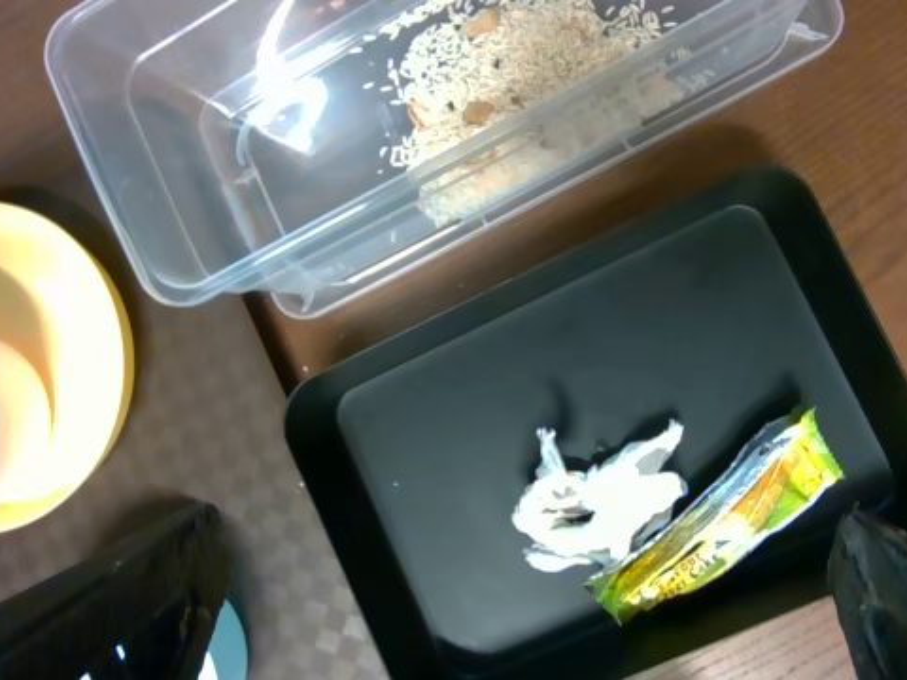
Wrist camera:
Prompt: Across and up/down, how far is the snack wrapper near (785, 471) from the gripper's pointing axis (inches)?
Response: Right: 4.8 in and down: 4.1 in.

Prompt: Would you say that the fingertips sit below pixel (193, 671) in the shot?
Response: No.

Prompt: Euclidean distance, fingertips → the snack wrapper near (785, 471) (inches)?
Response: 9.1 in.

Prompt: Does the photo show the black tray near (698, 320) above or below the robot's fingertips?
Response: Above.

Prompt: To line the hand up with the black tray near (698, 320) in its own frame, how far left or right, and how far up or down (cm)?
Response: Right: 8.8 cm and down: 4.9 cm.

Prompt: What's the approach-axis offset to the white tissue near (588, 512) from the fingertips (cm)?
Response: 16.8 cm.

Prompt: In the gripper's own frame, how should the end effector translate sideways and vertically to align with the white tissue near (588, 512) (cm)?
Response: Right: 3.2 cm and down: 13.3 cm.

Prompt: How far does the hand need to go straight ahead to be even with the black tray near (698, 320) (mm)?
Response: 214 mm.

